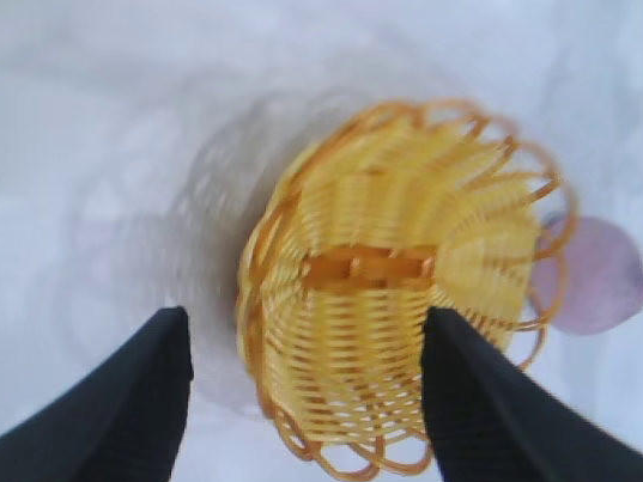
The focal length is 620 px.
pixel <334, 267> camera depth: 25.7 centimeters
pixel <184, 412> depth estimate: 11.9 centimeters
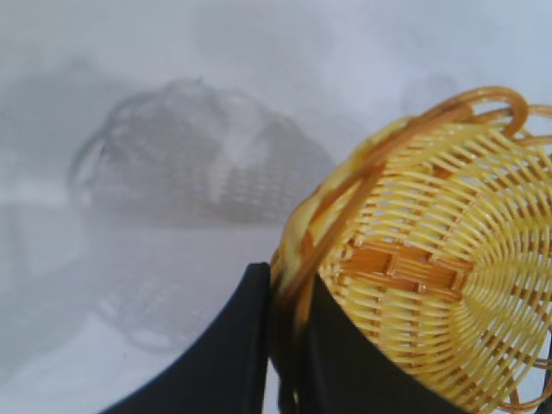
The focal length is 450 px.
pixel <31, 384> camera depth: 17.1 centimeters
pixel <62, 116> depth estimate: 17.6 centimeters
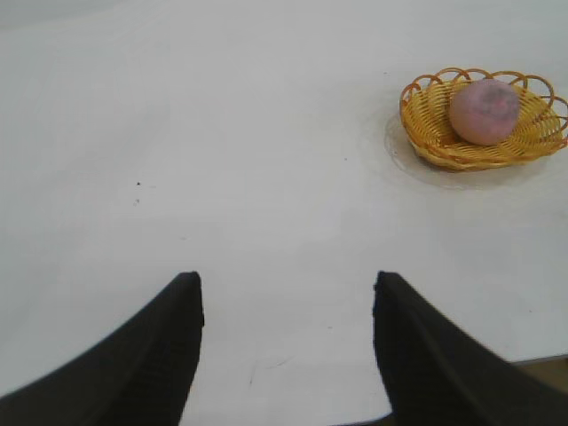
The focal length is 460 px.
pixel <106, 111> camera depth: 48.6 centimeters
pixel <310, 303> depth estimate: 36.6 centimeters
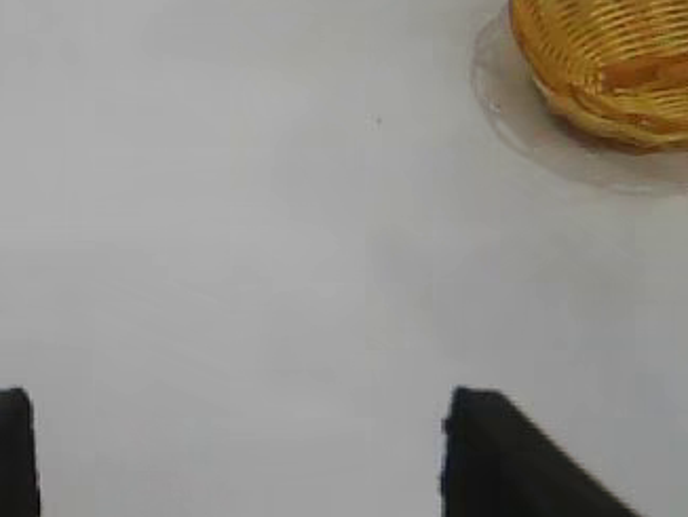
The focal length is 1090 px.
pixel <338, 121> camera depth: 45.4 centimeters
pixel <575, 420> depth estimate: 39.0 centimeters
